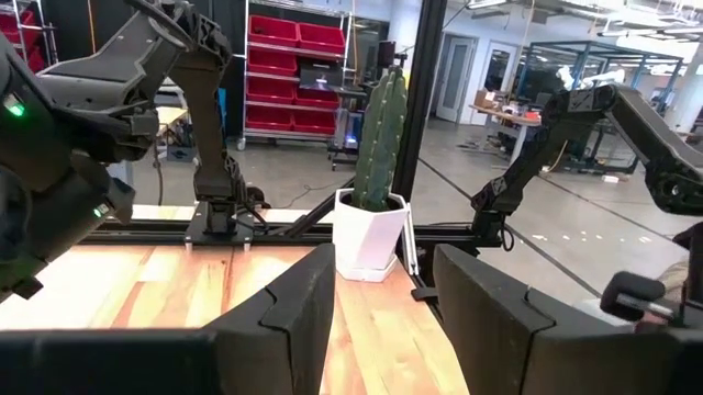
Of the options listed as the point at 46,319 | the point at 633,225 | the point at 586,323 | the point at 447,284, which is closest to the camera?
the point at 586,323

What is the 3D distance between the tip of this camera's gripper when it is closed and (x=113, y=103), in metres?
0.24

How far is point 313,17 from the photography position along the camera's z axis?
437.0 cm

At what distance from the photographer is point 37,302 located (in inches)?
19.75

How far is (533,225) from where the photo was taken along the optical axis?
10.771 ft

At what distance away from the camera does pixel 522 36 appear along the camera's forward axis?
5.10 metres

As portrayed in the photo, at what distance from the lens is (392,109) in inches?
22.60

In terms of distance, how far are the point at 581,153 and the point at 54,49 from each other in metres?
6.84

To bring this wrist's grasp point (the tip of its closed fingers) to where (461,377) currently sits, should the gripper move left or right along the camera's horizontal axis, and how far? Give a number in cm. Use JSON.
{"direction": "right", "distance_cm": 13.5}

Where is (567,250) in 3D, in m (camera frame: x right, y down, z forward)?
(1.731, 0.406, 2.871)

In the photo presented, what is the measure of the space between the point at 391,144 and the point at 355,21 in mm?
4562

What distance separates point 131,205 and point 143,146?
0.157 feet

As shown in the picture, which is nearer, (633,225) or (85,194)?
(85,194)

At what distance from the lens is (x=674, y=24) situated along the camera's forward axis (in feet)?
15.23

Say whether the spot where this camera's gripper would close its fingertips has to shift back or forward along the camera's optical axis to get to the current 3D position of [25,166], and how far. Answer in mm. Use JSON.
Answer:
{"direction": "forward", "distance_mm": 65}

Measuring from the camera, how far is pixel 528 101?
5.04 m

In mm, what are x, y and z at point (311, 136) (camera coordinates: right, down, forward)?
(-551, -825, 4566)

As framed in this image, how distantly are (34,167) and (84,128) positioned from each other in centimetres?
4.1

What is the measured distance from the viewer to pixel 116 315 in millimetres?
499

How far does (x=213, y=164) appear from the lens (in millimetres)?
609

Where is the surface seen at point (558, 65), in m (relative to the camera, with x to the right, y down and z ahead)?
(2.953, -1.964, 5.099)

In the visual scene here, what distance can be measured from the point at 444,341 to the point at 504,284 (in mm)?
512

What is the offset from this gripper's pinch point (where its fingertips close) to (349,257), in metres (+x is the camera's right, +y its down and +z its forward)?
(-0.018, 0.083, 0.535)

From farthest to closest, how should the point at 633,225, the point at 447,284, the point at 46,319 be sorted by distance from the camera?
the point at 633,225 → the point at 46,319 → the point at 447,284

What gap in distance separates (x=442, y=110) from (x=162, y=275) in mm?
5561

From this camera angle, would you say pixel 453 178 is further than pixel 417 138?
Yes

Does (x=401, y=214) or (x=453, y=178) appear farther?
(x=453, y=178)
